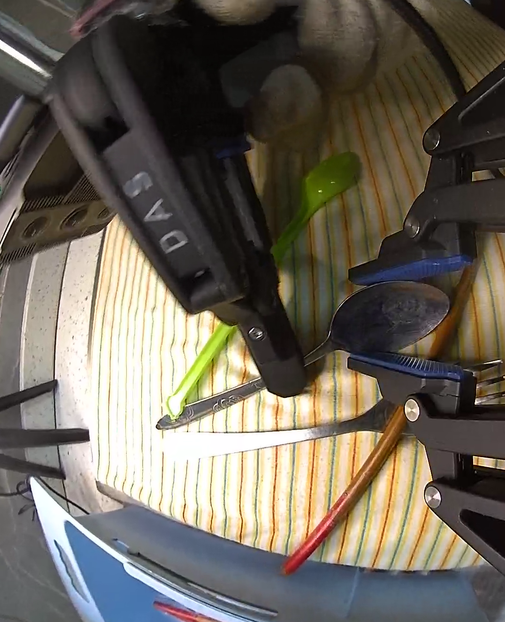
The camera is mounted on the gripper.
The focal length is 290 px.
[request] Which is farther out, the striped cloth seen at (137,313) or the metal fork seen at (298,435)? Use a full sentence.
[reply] Given the striped cloth seen at (137,313) and the metal fork seen at (298,435), the farther one from the lens is the striped cloth.
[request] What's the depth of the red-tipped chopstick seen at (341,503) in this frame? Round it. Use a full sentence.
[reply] The red-tipped chopstick seen at (341,503) is at a depth of 0.10 m.
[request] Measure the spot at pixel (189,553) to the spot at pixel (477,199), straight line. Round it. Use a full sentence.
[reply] The real-world distance between the spot at pixel (189,553) and the spot at pixel (477,199) is approximately 0.20 m.
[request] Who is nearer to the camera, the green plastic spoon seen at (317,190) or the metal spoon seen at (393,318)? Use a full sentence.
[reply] Of the green plastic spoon seen at (317,190) and the metal spoon seen at (393,318), the one in front from the camera's view is the metal spoon.
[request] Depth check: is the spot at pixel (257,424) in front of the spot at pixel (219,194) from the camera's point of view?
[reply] no
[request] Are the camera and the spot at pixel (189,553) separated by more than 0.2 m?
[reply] no
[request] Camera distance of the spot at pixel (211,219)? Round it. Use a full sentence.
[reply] The z-distance from the camera to the spot at pixel (211,219) is 0.07 m.
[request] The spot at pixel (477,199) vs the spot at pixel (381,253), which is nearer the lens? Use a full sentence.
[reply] Checking the spot at pixel (477,199) against the spot at pixel (381,253), the one with less depth is the spot at pixel (477,199).
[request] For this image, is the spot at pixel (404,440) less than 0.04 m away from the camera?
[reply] no
